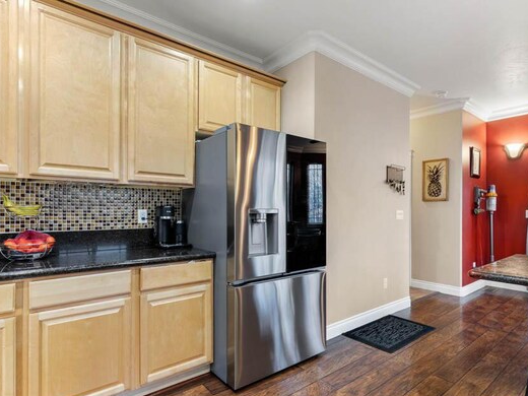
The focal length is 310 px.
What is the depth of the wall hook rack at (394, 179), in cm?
367.4
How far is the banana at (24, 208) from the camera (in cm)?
193.3
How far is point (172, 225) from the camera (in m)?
2.465
